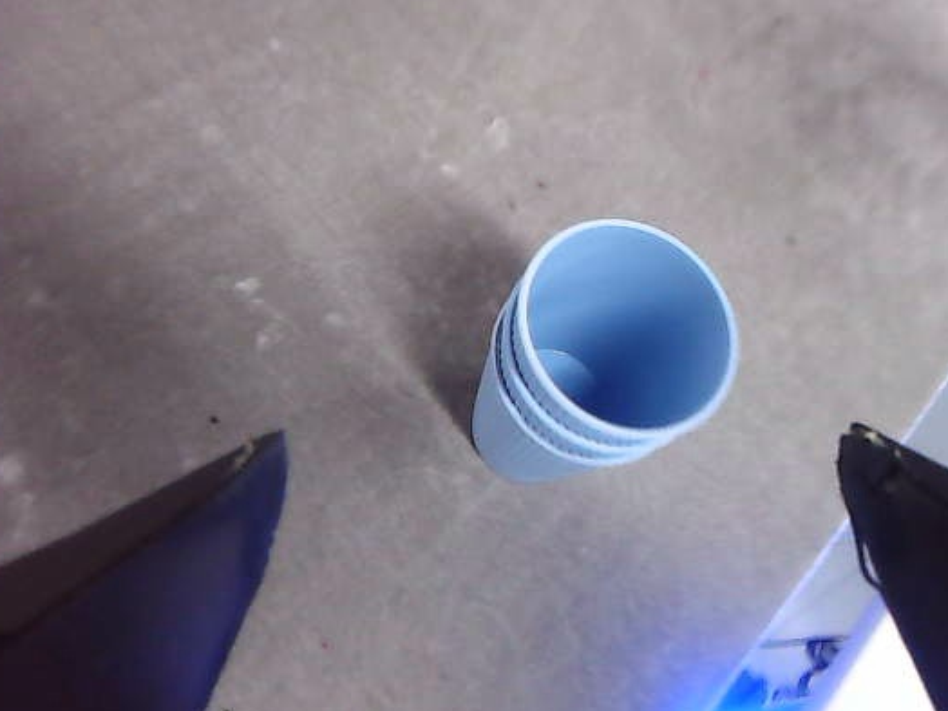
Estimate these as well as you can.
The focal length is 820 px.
The forward distance from the fingertips along the approach axis to the cup located at column 612, row 359 is 23 cm.
To reach the cup located at column 612, row 359, the hand has to go right.
